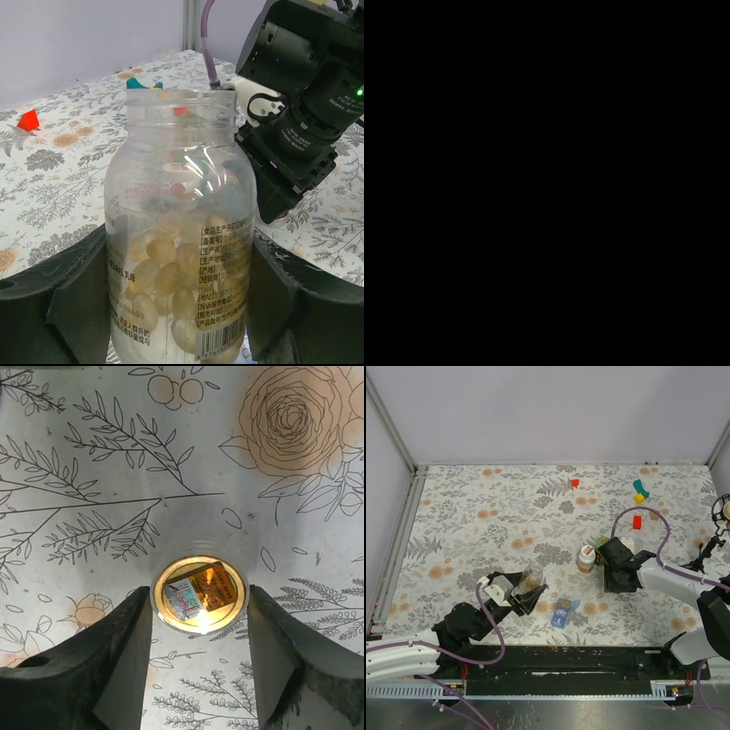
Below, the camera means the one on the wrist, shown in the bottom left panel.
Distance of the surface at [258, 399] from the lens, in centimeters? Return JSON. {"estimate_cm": 12.6}
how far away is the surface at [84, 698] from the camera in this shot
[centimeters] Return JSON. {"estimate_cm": 6.6}
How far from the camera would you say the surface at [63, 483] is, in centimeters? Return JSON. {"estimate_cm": 14.0}
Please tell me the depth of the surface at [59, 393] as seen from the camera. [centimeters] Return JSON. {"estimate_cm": 12.7}
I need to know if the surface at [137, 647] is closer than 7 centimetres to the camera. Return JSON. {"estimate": false}
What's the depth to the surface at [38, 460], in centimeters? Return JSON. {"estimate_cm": 13.7}
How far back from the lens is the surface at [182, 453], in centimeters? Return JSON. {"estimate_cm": 13.4}
